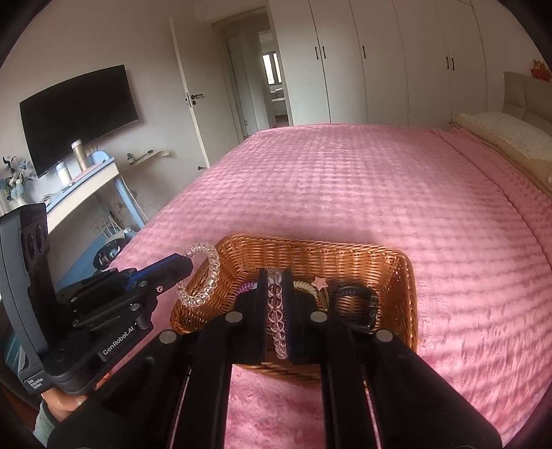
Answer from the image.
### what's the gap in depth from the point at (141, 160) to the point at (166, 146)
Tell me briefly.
About 0.28 m further away.

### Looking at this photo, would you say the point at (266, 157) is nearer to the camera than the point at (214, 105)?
yes

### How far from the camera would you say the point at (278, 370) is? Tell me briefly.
0.17 m or so.

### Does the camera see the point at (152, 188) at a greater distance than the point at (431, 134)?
yes

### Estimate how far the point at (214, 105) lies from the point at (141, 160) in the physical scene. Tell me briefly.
Close to 1.22 m.

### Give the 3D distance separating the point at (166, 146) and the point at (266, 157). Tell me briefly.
Just about 1.44 m.

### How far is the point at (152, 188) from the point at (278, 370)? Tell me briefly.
Close to 1.92 m.

